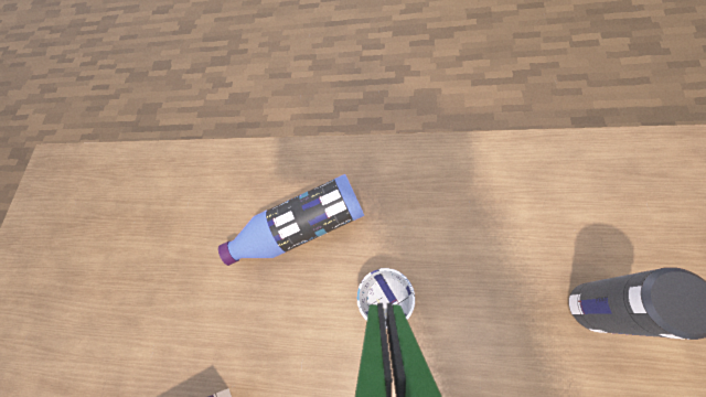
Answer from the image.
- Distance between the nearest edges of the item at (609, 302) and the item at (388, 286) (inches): 7
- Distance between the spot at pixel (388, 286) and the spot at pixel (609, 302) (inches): 9
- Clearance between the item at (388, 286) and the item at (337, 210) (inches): 3
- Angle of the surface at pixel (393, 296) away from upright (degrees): 90
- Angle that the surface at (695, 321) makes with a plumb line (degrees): 90
